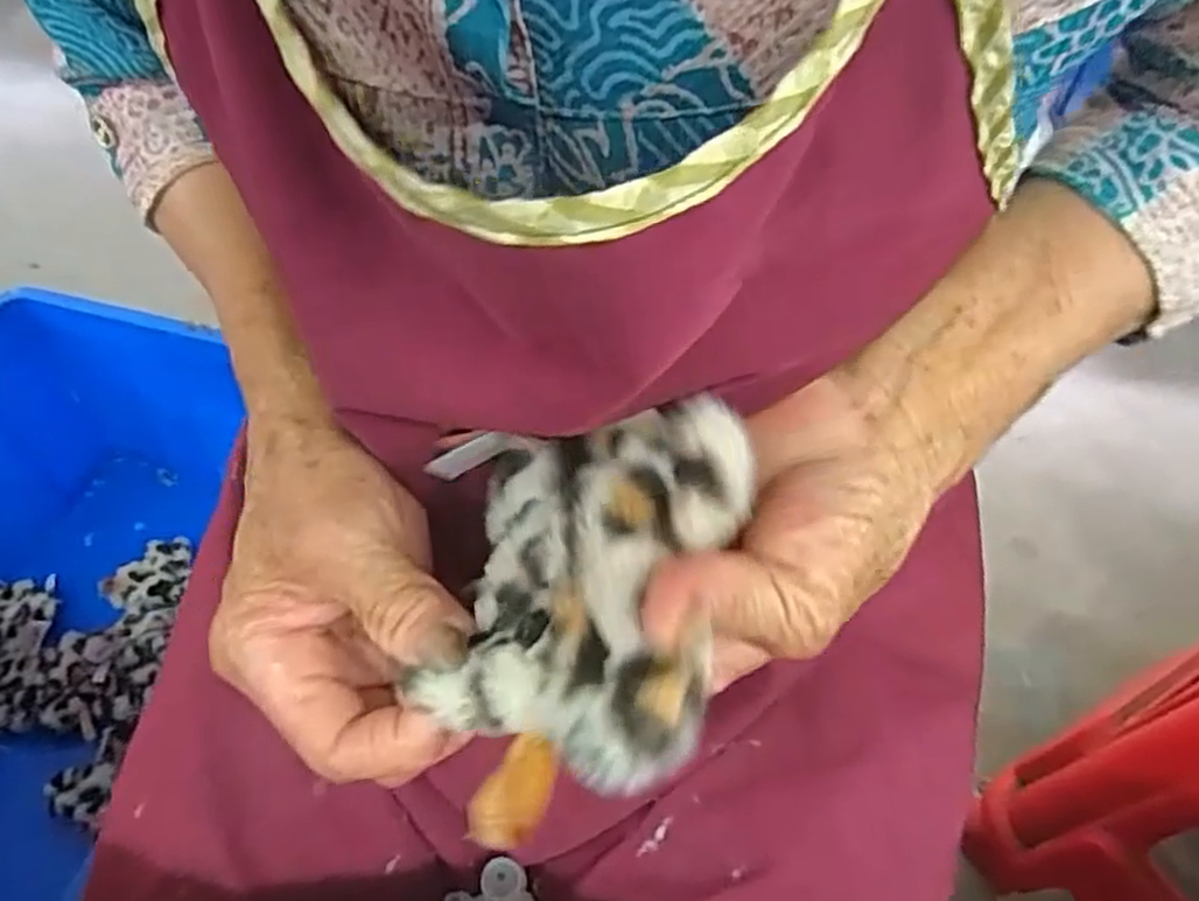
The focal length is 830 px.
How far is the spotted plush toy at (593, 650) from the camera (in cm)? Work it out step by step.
Edges: (605, 426), (510, 849)
Actual size ~ 12.4 cm
Apparent size = sqrt((605 - 510)**2 + (849 - 426)**2) = 434 px
Distance = focal length * actual size / apparent size = 830 * 12.4 / 434 = 23.7 cm
